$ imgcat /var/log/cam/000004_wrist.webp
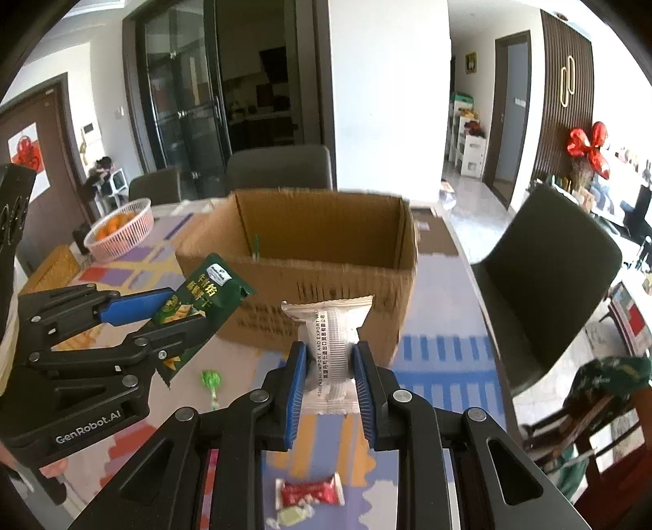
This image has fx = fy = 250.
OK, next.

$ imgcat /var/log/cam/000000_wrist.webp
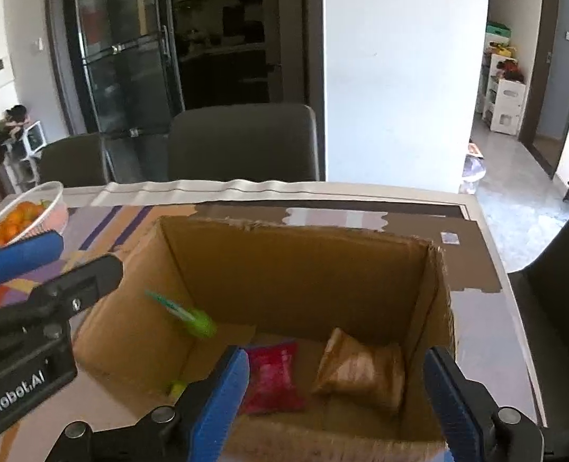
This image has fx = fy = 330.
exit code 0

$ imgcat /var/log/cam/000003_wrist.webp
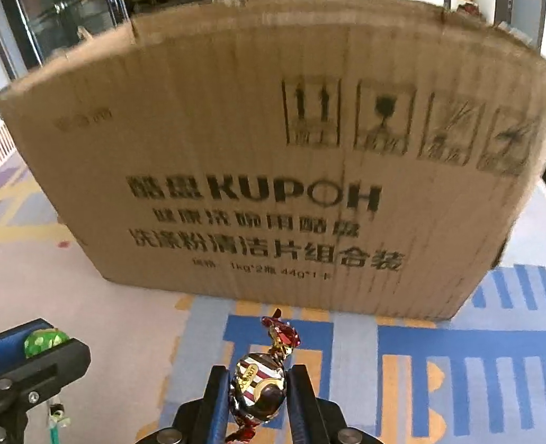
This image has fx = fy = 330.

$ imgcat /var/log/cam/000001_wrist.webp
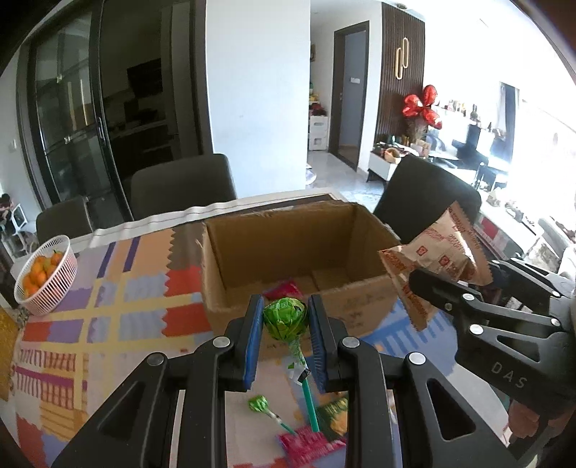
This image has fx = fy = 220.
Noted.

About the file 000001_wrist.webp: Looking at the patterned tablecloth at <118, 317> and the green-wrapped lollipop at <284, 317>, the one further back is the patterned tablecloth.
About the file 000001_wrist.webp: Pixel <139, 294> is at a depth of 0.4 meters.
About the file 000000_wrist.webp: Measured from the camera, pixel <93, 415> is 0.3 meters away.
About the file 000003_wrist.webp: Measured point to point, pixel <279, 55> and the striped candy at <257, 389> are 0.1 meters apart.
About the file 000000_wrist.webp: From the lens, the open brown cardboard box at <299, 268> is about 0.3 meters away.
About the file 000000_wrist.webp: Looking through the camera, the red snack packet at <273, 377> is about 0.3 meters away.
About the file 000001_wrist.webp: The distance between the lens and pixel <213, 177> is 0.7 meters.
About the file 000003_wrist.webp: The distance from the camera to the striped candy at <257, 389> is 0.1 meters.
